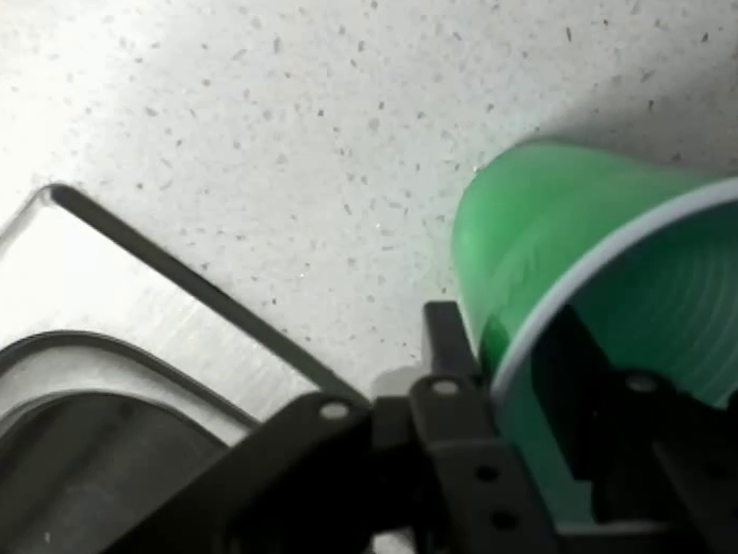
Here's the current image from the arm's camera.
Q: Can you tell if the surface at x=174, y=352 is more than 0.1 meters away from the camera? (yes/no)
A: Yes
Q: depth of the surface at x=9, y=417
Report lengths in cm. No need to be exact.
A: Depth: 28 centimeters.
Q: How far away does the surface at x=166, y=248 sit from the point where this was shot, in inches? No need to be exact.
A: 10 inches.
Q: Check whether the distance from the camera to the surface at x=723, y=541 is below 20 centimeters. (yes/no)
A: Yes
